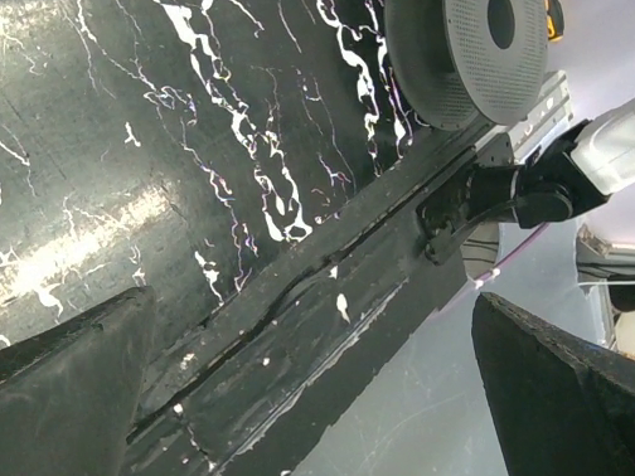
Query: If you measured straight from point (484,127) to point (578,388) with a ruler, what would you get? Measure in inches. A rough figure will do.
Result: 23 inches
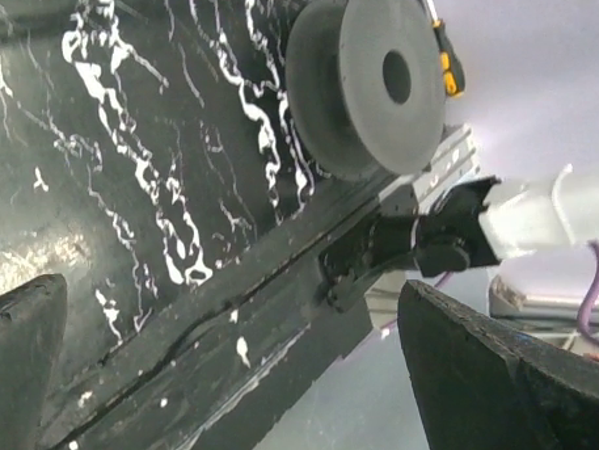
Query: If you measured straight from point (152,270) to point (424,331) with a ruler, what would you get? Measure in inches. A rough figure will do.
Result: 13 inches
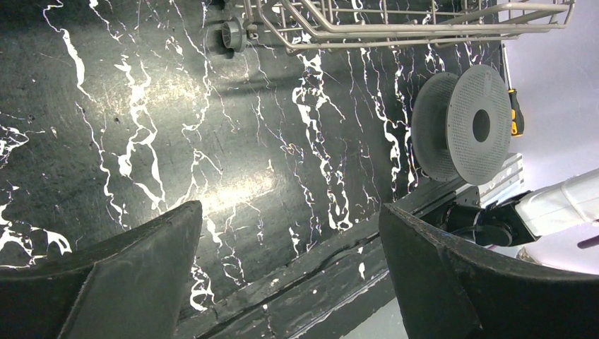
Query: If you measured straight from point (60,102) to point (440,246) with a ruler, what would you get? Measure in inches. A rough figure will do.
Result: 13 inches
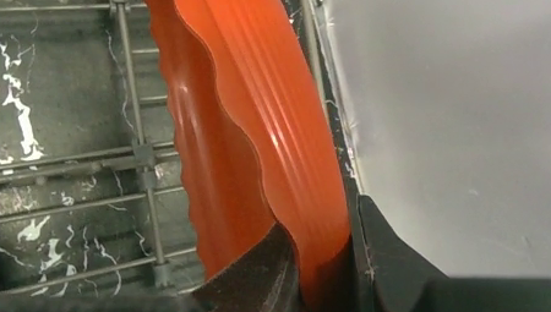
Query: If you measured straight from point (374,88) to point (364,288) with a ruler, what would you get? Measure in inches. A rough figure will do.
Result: 14 inches
